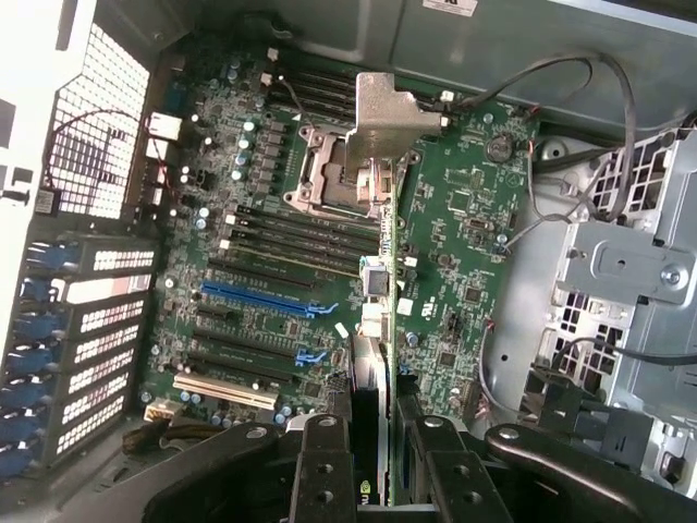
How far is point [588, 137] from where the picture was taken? 373 mm.
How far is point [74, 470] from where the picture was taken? 276 mm.
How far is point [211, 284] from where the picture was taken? 357 mm.
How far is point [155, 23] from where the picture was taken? 276 mm.
